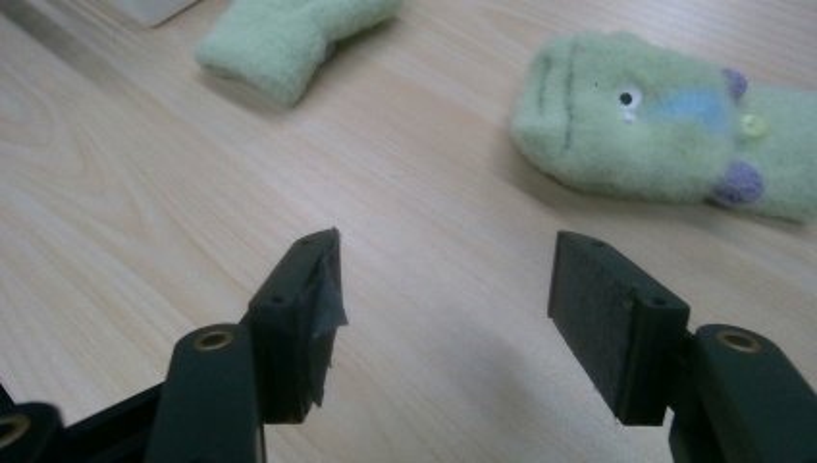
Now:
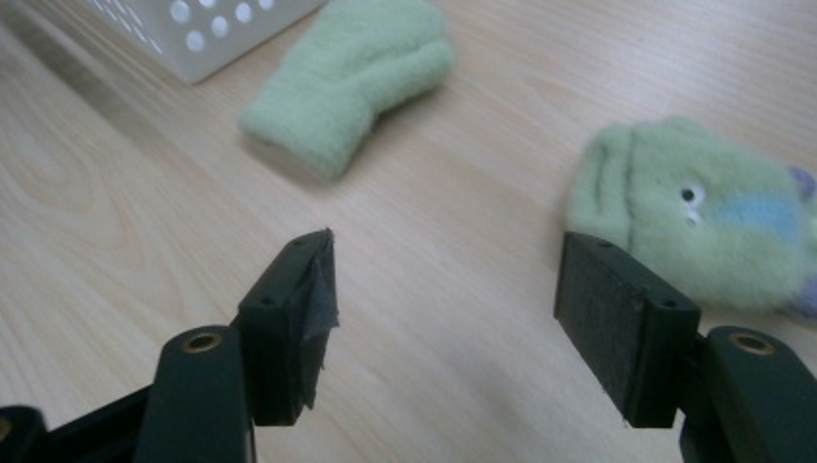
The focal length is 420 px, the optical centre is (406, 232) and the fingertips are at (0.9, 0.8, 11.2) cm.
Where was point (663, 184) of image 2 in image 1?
[601, 87]
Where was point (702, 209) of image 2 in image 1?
[638, 110]
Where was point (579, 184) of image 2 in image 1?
[523, 94]
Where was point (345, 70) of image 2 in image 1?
[297, 0]
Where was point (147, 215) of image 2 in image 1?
[108, 146]
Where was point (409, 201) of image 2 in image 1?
[363, 123]
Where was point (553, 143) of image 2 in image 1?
[503, 66]
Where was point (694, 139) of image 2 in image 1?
[631, 44]
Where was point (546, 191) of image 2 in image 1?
[494, 109]
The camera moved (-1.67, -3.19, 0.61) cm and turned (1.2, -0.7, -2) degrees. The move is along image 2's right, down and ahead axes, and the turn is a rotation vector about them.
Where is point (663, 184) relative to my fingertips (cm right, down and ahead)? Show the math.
Match in image 1: (601, 87)
Lens distortion: small
Without the rotation = (601, 87) rotated by (-1.2, 0.7, 2) degrees = (611, 103)
Disparity in y = 103 - 184 = -81 px
Pixels from centre = 103 - 232 = -129 px
Depth = (focal length * move down - pixels from centre * move ahead) / disparity = (420 * (-3.19) - (-129) * 0.61) / (-81) = (-1339.8 - (-78.69)) / (-81) = -1261.11 / (-81) = 15.6 cm
Right of the camera ~ 9.7 cm
Down from the camera ~ -1.8 cm
From the fingertips = (right, down, depth) - fingertips = (9.7, -1.8, 15.6) - (0.9, 0.8, 11.2) = (8.8, -2.6, 4.4) cm
Would closing now pinch that exact spot? no
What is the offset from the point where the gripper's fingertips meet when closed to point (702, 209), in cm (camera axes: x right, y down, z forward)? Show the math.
Match in image 1: (638, 110)
Lens distortion: small
Without the rotation = (638, 110) rotated by (-1.2, 0.7, 2) degrees = (647, 127)
Disparity in y = 127 - 209 = -82 px
Pixels from centre = 127 - 232 = -105 px
Depth = (focal length * move down - pixels from centre * move ahead) / disparity = (420 * (-3.19) - (-105) * 0.61) / (-82) = (-1339.8 - (-64.05)) / (-82) = -1275.75 / (-82) = 15.6 cm
Right of the camera = (x - centre x) * depth / focal length = (702 - 406) * 15.6 / 420 = 11.0 cm
Down from the camera = (y - centre y) * depth / focal length = (209 - 232) * 15.6 / 420 = -0.9 cm
From the fingertips = (right, down, depth) - fingertips = (11.0, -0.9, 15.6) - (0.9, 0.8, 11.2) = (10.1, -1.7, 4.4) cm
Would closing now pinch that exact spot? no
